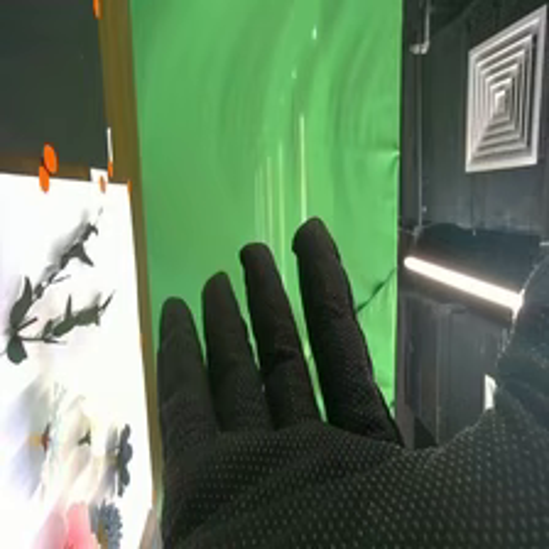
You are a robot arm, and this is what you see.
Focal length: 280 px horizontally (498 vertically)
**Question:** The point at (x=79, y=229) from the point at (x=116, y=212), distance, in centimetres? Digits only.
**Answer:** 8.9

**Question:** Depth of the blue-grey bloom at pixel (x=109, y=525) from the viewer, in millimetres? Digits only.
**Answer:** 284

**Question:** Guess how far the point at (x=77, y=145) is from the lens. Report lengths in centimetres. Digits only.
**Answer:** 28.6

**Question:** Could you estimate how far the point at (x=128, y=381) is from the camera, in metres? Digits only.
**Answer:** 0.385

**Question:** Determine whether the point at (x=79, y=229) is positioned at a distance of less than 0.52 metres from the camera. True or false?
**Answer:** True

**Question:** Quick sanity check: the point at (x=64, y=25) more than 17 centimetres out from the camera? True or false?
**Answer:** True

